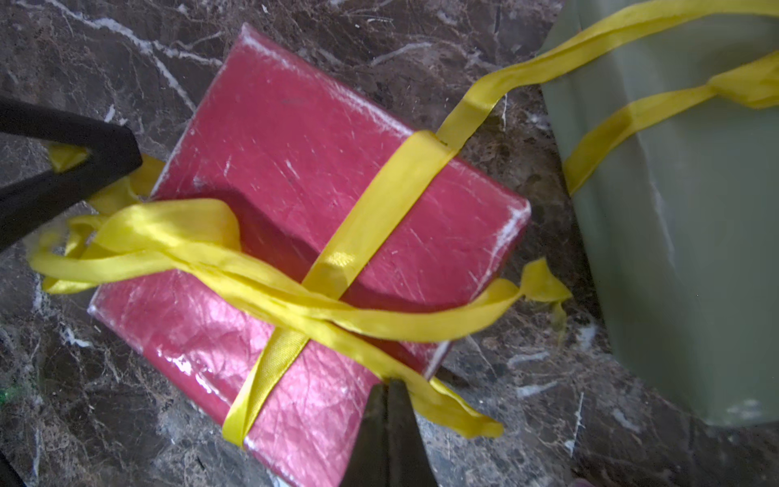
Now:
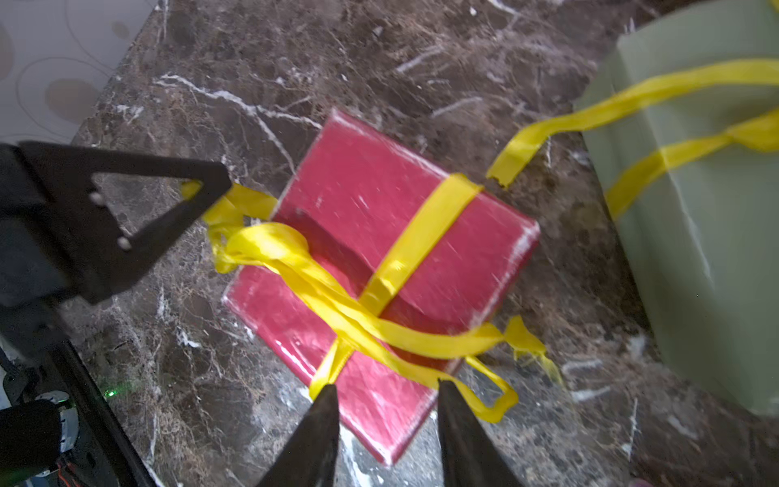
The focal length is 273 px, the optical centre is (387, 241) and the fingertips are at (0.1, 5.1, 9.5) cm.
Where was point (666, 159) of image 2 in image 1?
[635, 117]
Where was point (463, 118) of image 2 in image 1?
[408, 68]
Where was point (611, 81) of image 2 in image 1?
[577, 15]
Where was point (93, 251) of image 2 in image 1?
out of view
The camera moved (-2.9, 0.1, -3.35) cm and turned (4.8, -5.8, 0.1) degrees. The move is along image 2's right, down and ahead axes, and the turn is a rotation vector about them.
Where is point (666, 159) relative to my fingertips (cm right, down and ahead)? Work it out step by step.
Same point in image 1: (635, 117)
Lens distortion: small
Without the rotation = (635, 117) rotated by (-4.8, 5.8, -0.1) degrees = (680, 132)
Shift in y = 132 − 159 = -27 px
Pixels from centre = 132 − 241 = -109 px
Depth = (focal length × move down − pixels from centre × move ahead) ÷ shift = (273 × 0.1 − (-109) × (-3.35)) ÷ (-27) = (27.3 − 365.15) ÷ (-27) = -337.85 ÷ (-27) = 12.5 cm
Right of the camera ≈ 12.8 cm
Down from the camera ≈ -3.5 cm
From the fingertips = (right, down, depth) − fingertips = (12.8, -3.5, 12.5) − (0.1, 5.1, 9.5) = (12.7, -8.6, 3.0) cm
Between the fingers? no
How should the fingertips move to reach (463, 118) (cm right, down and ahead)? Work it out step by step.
Same point in image 1: (408, 68)
Lens distortion: small
Without the rotation = (408, 68) rotated by (-4.8, 5.8, -0.1) degrees = (434, 97)
Shift in x = 434 − 463 = -29 px
Pixels from centre = 434 − 387 = 47 px
Depth = (focal length × move right − pixels from centre × move ahead) ÷ shift = (273 × (-2.9) − 47 × (-3.35)) ÷ (-29) = (-791.7 − (-157.45)) ÷ (-29) = -634.25 ÷ (-29) = 21.9 cm
Right of the camera ≈ 6.1 cm
Down from the camera ≈ -9.2 cm
From the fingertips = (right, down, depth) − fingertips = (6.1, -9.2, 21.9) − (0.1, 5.1, 9.5) = (6.0, -14.3, 12.4) cm
Between the fingers? no
